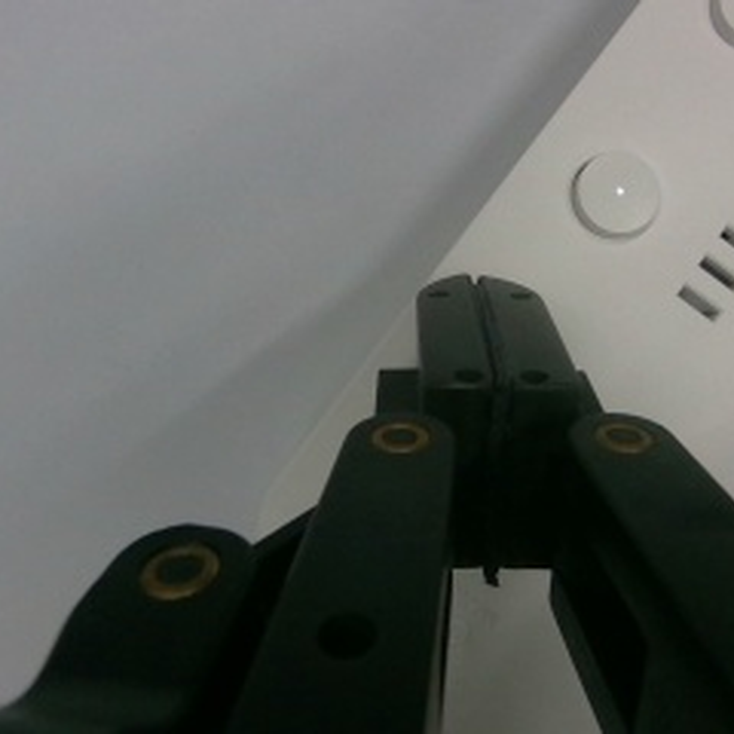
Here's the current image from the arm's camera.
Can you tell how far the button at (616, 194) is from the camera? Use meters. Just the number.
0.11

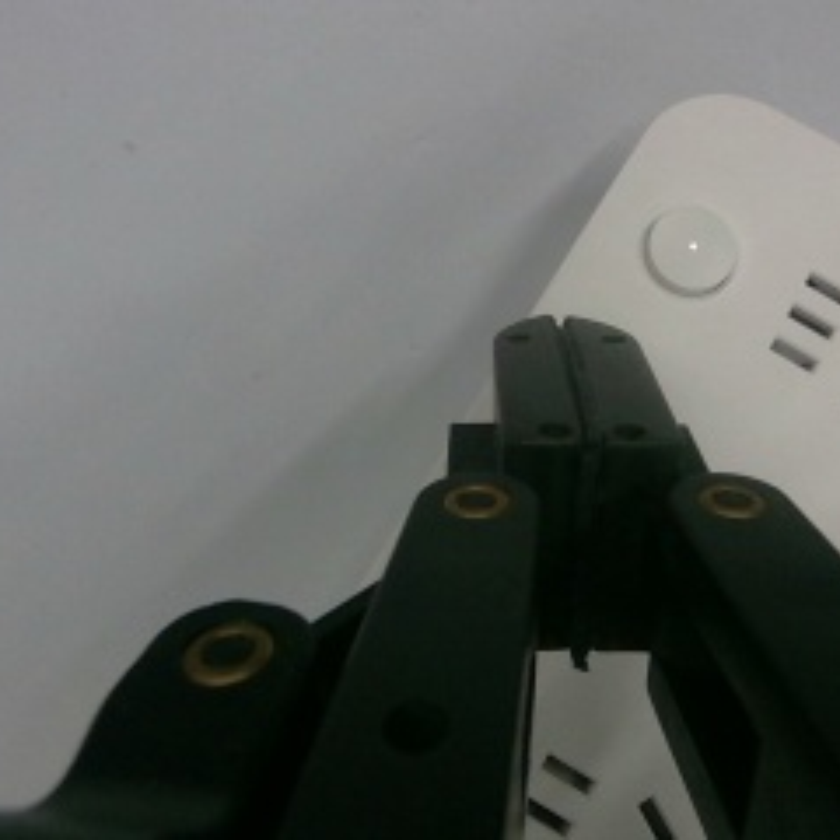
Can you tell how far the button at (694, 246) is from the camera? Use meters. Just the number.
0.12

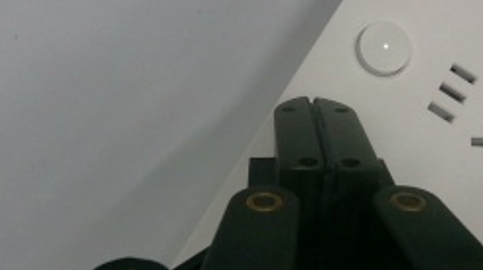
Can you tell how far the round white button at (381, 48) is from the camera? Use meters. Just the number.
0.12

